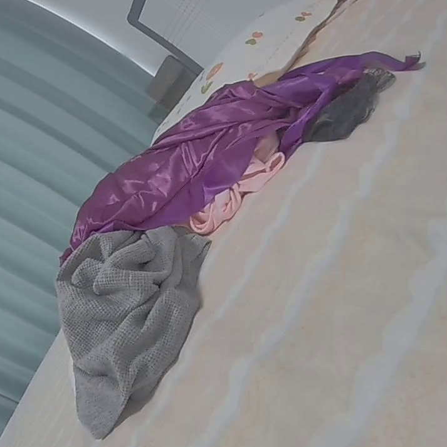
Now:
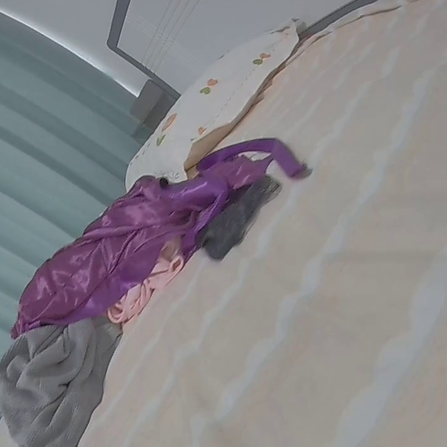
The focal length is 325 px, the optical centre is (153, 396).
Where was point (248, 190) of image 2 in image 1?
[357, 82]
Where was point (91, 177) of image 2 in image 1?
[107, 154]
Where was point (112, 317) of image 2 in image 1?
[195, 227]
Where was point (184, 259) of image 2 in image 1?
[285, 155]
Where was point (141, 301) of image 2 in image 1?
[232, 205]
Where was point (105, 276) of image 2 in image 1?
[187, 180]
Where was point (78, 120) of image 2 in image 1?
[94, 98]
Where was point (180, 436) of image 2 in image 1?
[404, 256]
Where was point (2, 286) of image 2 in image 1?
[17, 268]
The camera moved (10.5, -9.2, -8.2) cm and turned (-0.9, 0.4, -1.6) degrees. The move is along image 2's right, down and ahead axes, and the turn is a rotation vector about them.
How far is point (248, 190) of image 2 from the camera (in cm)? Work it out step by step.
Match in image 1: (357, 82)
Lens distortion: too large to triangulate
Depth by eye ≈ 26.8 cm
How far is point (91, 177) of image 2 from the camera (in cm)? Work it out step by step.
Match in image 1: (107, 154)
Lens distortion: too large to triangulate
Depth by eye ≈ 128.9 cm
